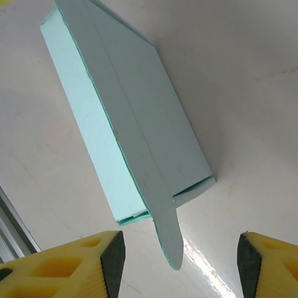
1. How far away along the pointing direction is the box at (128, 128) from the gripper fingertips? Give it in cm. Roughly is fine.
7 centimeters forward.
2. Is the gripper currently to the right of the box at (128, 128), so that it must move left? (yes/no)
Yes.
